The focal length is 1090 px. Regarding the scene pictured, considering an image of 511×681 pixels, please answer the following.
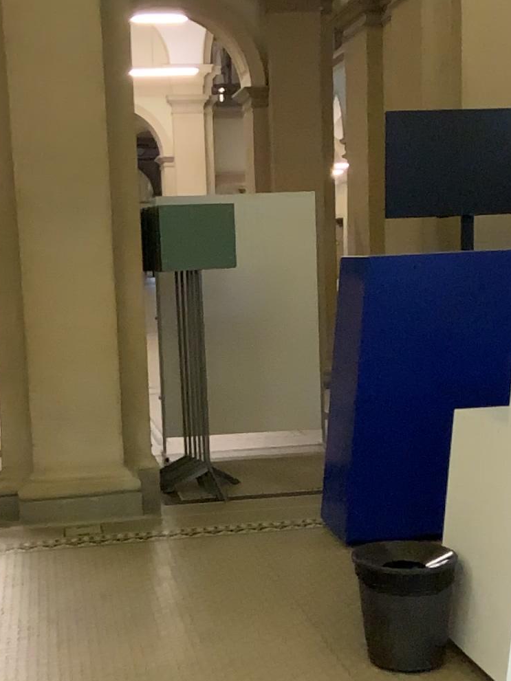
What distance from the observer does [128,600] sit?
4.72 m

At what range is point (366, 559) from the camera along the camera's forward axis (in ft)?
13.4

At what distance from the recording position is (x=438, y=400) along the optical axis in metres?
4.10

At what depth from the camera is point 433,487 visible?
13.6 feet
